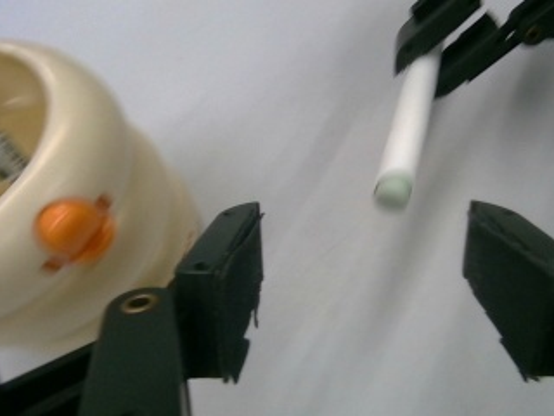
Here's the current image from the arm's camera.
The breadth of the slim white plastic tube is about 1.3 cm.
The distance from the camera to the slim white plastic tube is 13.5 cm.
